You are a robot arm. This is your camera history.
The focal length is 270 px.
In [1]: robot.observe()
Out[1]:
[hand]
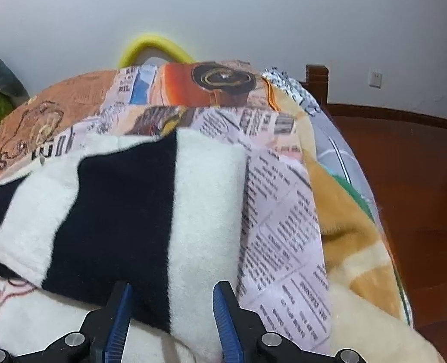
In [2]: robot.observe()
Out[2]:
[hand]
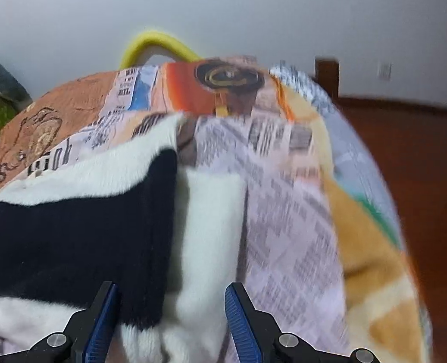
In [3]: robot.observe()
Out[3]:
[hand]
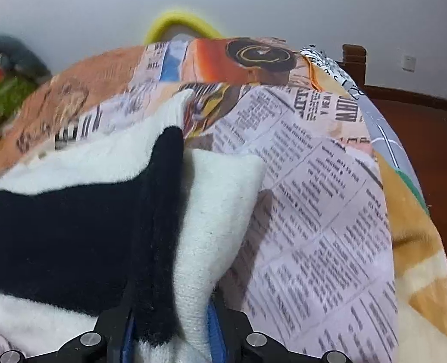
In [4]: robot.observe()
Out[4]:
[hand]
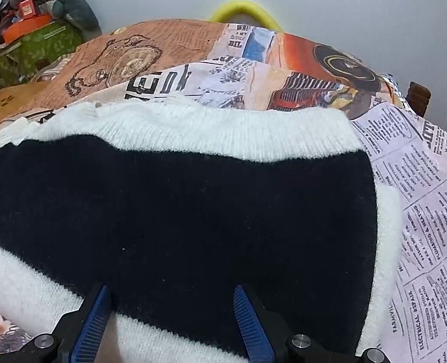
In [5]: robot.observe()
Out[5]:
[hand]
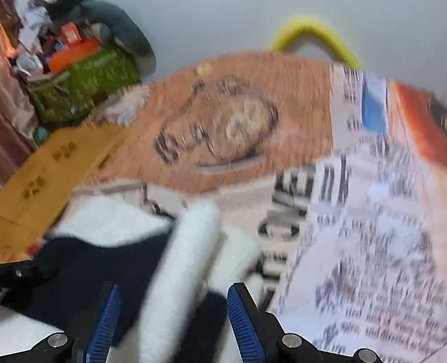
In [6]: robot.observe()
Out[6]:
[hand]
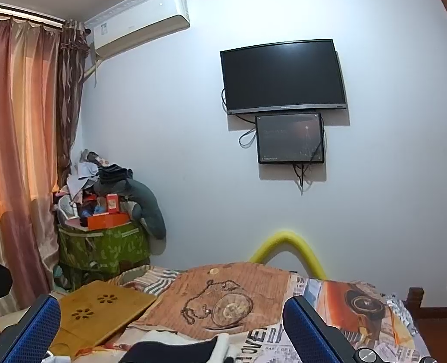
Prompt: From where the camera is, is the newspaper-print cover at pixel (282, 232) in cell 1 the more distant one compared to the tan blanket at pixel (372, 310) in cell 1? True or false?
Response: True.

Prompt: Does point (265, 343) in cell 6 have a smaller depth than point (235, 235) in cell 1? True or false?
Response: False.

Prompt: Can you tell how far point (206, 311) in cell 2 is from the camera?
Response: 12 centimeters.

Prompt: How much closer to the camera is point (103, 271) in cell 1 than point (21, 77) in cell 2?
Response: 108 centimeters.

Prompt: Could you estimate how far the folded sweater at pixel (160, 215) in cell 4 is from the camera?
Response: 13 centimeters.

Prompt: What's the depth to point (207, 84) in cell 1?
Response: 54 centimeters.

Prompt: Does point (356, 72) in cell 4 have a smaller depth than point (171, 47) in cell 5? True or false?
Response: True.

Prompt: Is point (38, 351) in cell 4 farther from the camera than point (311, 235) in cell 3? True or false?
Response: False.

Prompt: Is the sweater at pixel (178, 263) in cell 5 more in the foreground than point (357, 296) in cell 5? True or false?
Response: True.

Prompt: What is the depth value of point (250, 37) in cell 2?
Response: 122 centimeters.

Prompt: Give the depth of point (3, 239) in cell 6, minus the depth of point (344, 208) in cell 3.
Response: 109 centimeters.

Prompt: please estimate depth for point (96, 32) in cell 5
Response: 115 centimeters.

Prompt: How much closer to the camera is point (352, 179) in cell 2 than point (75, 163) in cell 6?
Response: 170 centimeters.

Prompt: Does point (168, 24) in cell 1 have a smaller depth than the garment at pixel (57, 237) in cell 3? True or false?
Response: False.

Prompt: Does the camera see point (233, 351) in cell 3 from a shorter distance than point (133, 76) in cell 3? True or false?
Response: True.

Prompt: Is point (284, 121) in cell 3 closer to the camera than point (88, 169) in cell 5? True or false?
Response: True.

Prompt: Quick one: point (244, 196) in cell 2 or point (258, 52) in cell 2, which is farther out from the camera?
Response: Point (258, 52) in cell 2.

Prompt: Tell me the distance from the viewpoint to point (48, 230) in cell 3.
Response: 15 centimeters.

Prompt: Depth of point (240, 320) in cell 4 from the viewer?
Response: 9 centimeters.

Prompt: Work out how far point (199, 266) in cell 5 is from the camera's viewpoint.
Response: 15 centimeters.

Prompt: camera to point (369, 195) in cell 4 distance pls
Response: 12 centimeters.

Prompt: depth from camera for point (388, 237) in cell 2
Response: 17 centimeters.

